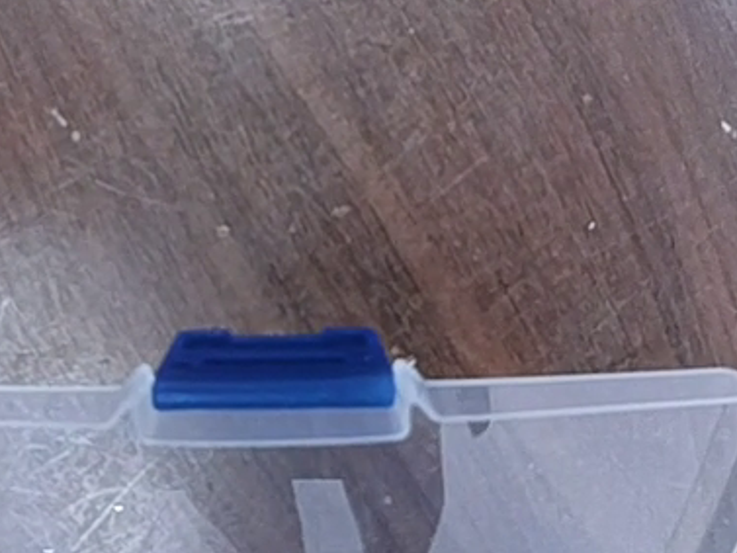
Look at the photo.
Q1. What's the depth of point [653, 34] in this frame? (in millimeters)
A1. 104

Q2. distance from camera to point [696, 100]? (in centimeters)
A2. 10.5

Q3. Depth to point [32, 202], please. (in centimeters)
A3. 9.7

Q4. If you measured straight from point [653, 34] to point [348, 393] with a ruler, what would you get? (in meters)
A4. 0.081

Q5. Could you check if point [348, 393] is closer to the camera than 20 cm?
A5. Yes.

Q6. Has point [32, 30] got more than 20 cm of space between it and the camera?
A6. No.

